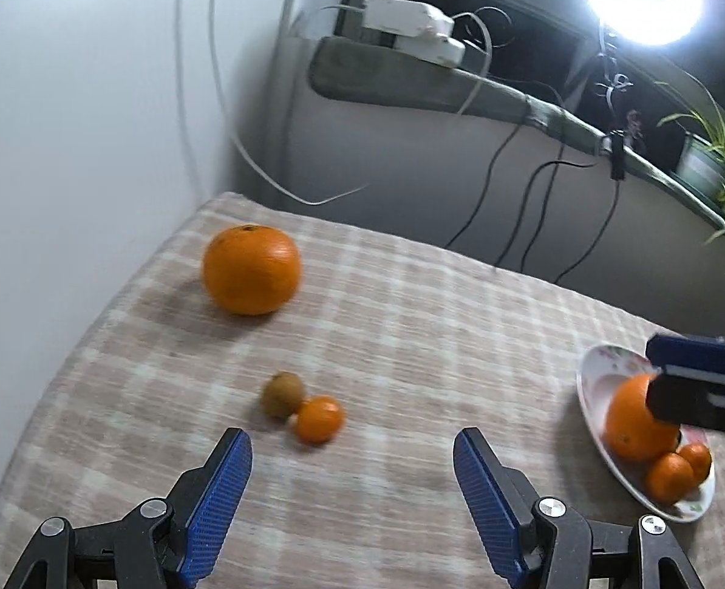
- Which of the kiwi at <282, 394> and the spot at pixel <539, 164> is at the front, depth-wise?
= kiwi at <282, 394>
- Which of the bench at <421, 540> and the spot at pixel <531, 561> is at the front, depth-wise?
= spot at pixel <531, 561>
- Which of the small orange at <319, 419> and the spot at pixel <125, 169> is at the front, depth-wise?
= small orange at <319, 419>
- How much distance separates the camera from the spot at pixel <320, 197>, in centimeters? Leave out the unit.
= 54.1
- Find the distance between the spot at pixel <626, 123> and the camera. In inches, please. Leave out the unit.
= 37.2
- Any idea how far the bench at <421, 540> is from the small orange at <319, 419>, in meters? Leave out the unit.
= 0.085
